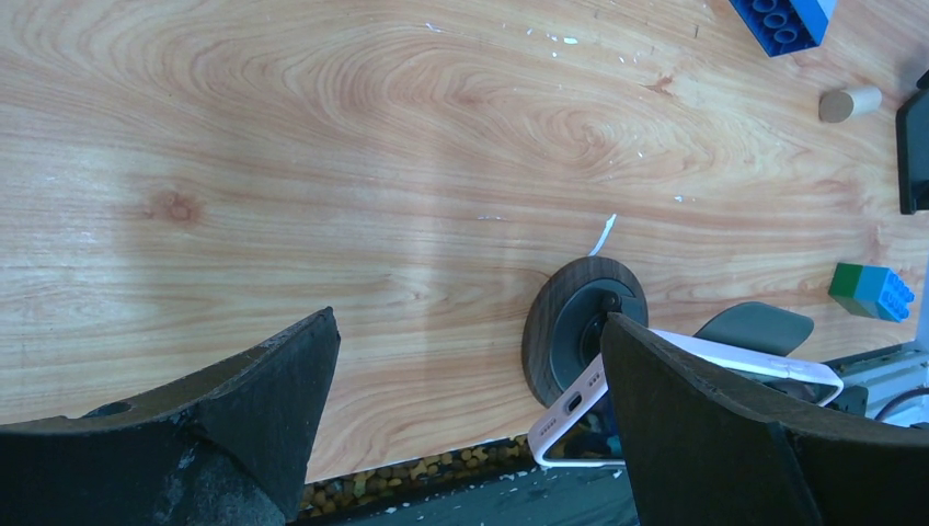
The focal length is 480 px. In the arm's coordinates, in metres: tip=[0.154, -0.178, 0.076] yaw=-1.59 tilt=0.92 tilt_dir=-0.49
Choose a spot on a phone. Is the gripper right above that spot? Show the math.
Phone: at (575, 433)
Spot straight below the gripper: (387, 291)
Gap right in the picture ~ 0.049 m
Gap up in the picture ~ -0.048 m
Picture right, in the arm's axes = (cos(yaw), sin(yaw)) = (cos(-1.59), sin(-1.59)) = (-0.019, -1.000)
Picture up, in the arm's axes = (-sin(yaw), cos(yaw)) = (1.000, -0.019)
Move = gap right * picture right + gap up * picture up = 0.049 * (-0.019, -1.000) + (-0.048) * (1.000, -0.019) = (-0.049, -0.048) m
Target = tip + move = (0.154, -0.178) + (-0.049, -0.048) = (0.105, -0.226) m
Distance to move = sqrt((-0.049)**2 + (-0.048)**2) = 0.069 m
Lined up (within 0.02 m)? 0.069 >= 0.02, so no
